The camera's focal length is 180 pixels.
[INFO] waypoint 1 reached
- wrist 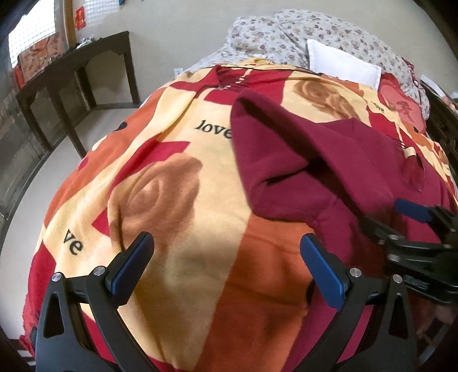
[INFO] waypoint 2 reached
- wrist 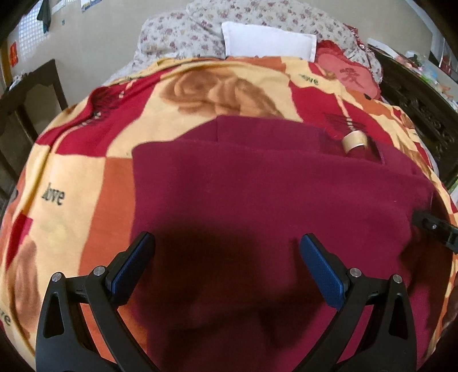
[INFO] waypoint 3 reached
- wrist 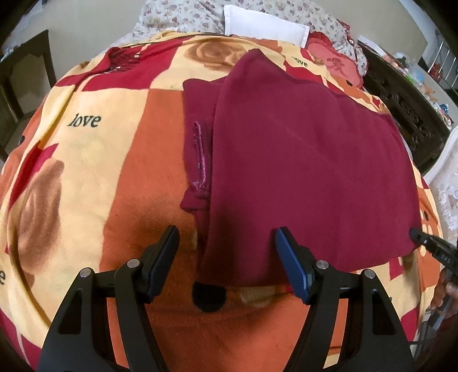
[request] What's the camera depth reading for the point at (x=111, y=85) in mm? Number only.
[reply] 175
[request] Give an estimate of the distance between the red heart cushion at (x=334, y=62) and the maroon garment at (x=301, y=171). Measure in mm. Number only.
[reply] 895
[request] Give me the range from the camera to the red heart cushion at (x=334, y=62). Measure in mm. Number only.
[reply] 599
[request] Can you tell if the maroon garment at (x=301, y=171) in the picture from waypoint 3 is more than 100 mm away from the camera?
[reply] yes
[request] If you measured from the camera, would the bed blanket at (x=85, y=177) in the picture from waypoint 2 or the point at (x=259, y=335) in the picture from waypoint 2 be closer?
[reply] point at (x=259, y=335) in the picture from waypoint 2
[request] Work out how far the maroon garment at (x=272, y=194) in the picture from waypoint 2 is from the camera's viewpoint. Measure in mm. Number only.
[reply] 128
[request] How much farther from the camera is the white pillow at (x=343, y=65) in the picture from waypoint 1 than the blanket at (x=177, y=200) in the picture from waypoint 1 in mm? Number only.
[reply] 357
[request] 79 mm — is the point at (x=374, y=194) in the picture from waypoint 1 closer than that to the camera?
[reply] no
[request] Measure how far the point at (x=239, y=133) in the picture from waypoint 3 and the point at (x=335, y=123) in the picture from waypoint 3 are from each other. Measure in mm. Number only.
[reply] 142
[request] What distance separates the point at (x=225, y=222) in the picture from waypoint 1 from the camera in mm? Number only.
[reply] 164
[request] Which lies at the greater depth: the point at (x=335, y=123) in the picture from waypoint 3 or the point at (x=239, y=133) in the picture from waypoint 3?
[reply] point at (x=335, y=123) in the picture from waypoint 3
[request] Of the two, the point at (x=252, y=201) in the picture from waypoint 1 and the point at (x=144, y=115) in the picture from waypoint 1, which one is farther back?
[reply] point at (x=144, y=115) in the picture from waypoint 1
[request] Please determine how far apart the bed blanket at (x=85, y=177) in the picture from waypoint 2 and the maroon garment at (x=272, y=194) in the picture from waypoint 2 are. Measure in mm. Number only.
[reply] 190
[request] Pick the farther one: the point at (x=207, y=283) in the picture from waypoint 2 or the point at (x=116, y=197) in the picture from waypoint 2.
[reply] point at (x=116, y=197) in the picture from waypoint 2
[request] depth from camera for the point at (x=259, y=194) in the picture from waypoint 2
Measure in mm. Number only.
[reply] 127
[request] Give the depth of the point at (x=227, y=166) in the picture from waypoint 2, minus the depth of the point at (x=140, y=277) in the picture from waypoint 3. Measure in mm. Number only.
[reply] 64
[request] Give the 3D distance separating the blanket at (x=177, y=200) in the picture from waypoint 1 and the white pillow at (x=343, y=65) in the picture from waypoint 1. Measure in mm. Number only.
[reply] 885
